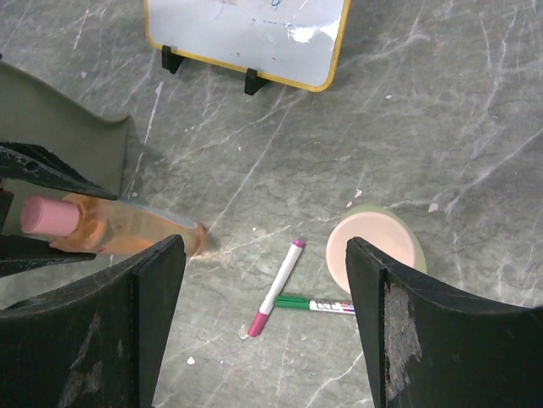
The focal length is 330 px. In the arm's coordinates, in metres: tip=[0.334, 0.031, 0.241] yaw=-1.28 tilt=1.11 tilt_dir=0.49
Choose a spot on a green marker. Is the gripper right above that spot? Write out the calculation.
Green marker: pixel (287, 302)
Going straight down, the gripper lands at: (353, 254)
Error right in the picture ≈ -0.073 m
Error up in the picture ≈ -0.051 m
Picture right, in the arm's axes = (cos(yaw), sin(yaw)) = (cos(-1.28), sin(-1.28)) = (0.287, -0.958)
Picture up, in the arm's axes = (-sin(yaw), cos(yaw)) = (0.958, 0.287)
Move = error right × picture right + error up × picture up = -0.073 × (0.287, -0.958) + (-0.051) × (0.958, 0.287) = (-0.070, 0.055) m
Target = tip + move = (0.334, 0.031) + (-0.070, 0.055) = (0.264, 0.086) m
Length of the move = √((-0.070)² + 0.055²) = 0.089 m
Lined up (within 0.02 m)? 0.089 ≥ 0.02, so no
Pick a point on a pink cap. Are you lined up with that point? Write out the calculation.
Pink cap: pixel (44, 216)
Going straight down, the gripper lands at: (353, 254)
Error right in the picture ≈ -0.205 m
Error up in the picture ≈ 0.024 m
Picture right, in the arm's axes = (cos(yaw), sin(yaw)) = (cos(-1.28), sin(-1.28)) = (0.287, -0.958)
Picture up, in the arm's axes = (-sin(yaw), cos(yaw)) = (0.958, 0.287)
Move = error right × picture right + error up × picture up = -0.205 × (0.287, -0.958) + 0.024 × (0.958, 0.287) = (-0.036, 0.203) m
Target = tip + move = (0.334, 0.031) + (-0.036, 0.203) = (0.298, 0.234) m
Length of the move = √((-0.036)² + 0.203²) = 0.206 m
Lined up (within 0.02 m)? 0.206 ≥ 0.02, so no
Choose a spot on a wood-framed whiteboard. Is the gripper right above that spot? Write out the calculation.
Wood-framed whiteboard: pixel (289, 40)
Going straight down, the gripper lands at: (353, 254)
Error right in the picture ≈ -0.055 m
Error up in the picture ≈ 0.239 m
Picture right, in the arm's axes = (cos(yaw), sin(yaw)) = (cos(-1.28), sin(-1.28)) = (0.287, -0.958)
Picture up, in the arm's axes = (-sin(yaw), cos(yaw)) = (0.958, 0.287)
Move = error right × picture right + error up × picture up = -0.055 × (0.287, -0.958) + 0.239 × (0.958, 0.287) = (0.213, 0.121) m
Target = tip + move = (0.334, 0.031) + (0.213, 0.121) = (0.547, 0.152) m
Length of the move = √(0.213² + 0.121²) = 0.245 m
Lined up (within 0.02 m)? 0.245 ≥ 0.02, so no
